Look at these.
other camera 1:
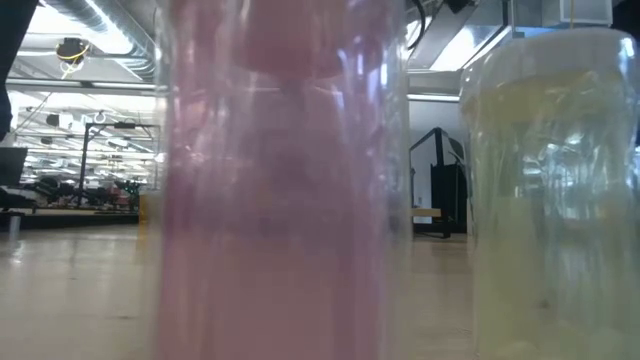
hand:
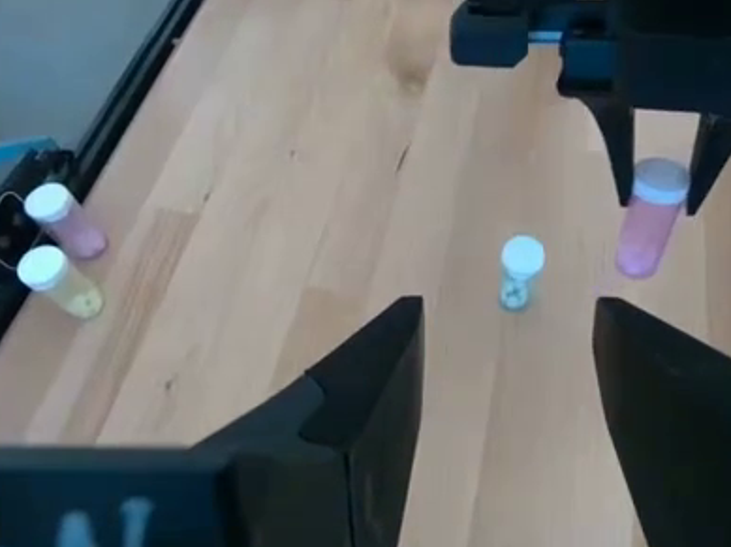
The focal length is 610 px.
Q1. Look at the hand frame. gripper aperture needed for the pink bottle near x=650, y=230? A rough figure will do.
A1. 1 inch

